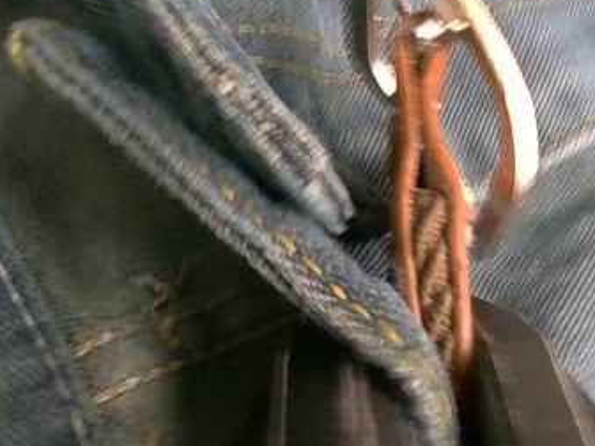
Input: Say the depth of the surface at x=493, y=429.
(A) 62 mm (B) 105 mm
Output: (A) 62 mm
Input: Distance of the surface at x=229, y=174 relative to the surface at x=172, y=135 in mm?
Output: 7 mm
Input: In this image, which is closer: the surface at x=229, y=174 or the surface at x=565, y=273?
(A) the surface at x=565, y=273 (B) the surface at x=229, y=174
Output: (B) the surface at x=229, y=174
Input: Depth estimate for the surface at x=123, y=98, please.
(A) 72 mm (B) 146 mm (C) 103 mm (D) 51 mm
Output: (A) 72 mm
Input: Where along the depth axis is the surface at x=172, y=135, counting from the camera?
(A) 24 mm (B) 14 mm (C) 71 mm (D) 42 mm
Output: (C) 71 mm
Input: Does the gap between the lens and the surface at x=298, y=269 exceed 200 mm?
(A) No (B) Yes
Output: (A) No
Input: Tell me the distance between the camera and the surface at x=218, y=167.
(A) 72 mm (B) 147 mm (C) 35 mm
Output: (A) 72 mm
